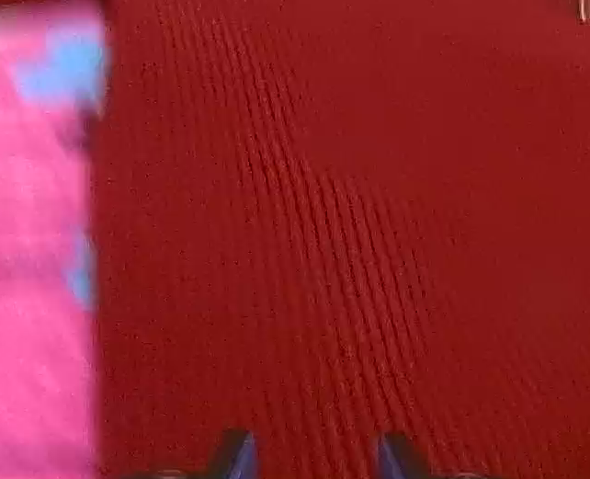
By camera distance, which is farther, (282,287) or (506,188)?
(506,188)

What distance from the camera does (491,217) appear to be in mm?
283

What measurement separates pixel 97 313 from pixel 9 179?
7.5 centimetres

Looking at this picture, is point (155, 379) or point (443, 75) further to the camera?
point (443, 75)

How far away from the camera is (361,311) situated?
0.783 ft

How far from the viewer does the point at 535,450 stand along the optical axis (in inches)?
8.39

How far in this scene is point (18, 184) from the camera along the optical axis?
25.7 cm

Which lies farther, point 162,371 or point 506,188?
point 506,188

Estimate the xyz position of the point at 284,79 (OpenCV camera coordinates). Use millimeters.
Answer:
(-5, -75, 316)

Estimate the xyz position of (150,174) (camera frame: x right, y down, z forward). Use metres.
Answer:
(-0.058, -0.026, 0.268)

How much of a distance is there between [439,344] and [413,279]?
2.9cm

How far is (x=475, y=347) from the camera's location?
9.33 inches

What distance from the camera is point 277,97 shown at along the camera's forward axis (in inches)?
12.06

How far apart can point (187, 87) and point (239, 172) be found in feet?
0.186

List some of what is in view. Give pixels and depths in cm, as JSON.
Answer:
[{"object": "small tag", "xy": [585, 2], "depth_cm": 44.0}, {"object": "red knitted sweater", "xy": [432, 172], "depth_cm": 29.3}]

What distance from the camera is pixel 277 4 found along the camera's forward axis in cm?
35.5

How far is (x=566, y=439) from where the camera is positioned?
219mm

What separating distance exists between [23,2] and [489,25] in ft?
0.877
